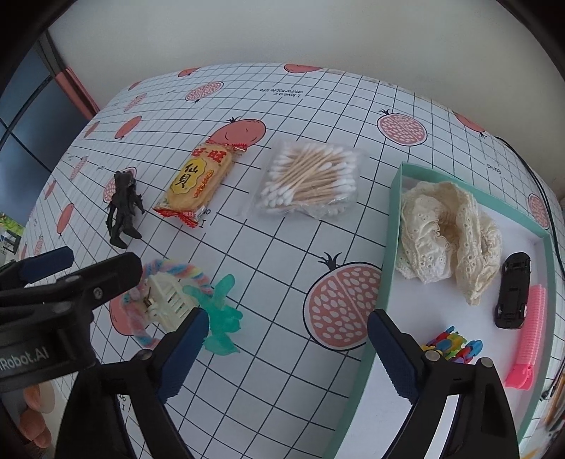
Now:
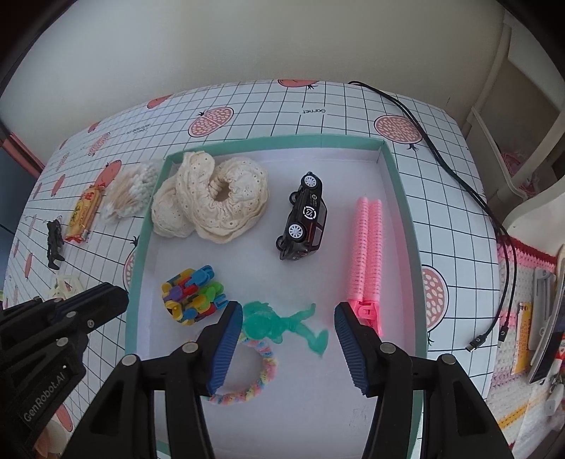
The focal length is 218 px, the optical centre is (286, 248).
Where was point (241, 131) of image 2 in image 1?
[445, 162]
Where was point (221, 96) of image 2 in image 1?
[399, 100]
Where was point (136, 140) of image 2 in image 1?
[286, 105]
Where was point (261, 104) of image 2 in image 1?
[450, 136]
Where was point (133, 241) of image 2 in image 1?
[326, 261]
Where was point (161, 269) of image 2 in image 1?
hidden
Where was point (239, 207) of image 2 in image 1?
[486, 271]
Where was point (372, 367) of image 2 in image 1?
on the gripper
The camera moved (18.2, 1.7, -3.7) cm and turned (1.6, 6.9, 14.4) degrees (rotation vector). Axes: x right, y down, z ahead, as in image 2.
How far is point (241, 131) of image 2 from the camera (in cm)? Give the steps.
In image 1: (445, 162)
Lens distortion: too large to triangulate
Estimated depth ≈ 23.9 cm
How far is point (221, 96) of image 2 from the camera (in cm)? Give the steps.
In image 1: (399, 100)
Lens distortion: too large to triangulate
Estimated depth ≈ 27.9 cm
